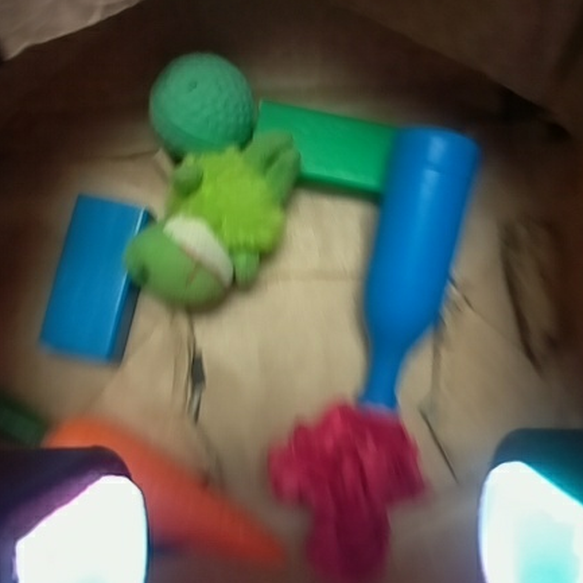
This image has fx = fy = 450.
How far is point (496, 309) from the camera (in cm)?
19.2
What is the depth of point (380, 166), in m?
0.18
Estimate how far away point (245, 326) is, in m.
0.18
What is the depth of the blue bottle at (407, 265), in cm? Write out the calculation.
Real size ≈ 10.7 cm
Endpoints: (373, 404), (441, 130)
Size in pixels = √((441 - 373)² + (404 - 130)²) = 282 px
Depth = focal length · real size / size in pixels = 450 · 10.7 / 282 = 17.1 cm
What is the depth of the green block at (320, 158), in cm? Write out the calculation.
Real size ≈ 3.0 cm
Endpoints: (315, 184), (330, 113)
Size in pixels = √((330 - 315)² + (184 - 113)²) = 73 px
Depth = focal length · real size / size in pixels = 450 · 3.0 / 73 = 18.5 cm
